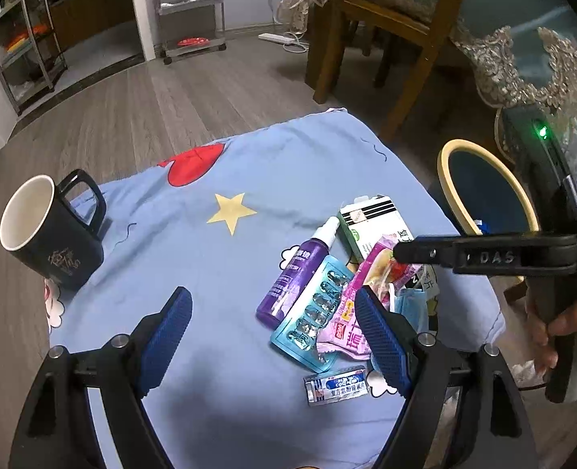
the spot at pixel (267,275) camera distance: 9.6 inches
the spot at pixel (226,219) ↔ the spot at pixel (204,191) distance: 1.8 inches
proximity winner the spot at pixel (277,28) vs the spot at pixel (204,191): the spot at pixel (204,191)
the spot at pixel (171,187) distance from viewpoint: 10.7 inches
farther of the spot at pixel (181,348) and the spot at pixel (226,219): the spot at pixel (226,219)
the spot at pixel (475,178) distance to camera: 15.8 inches
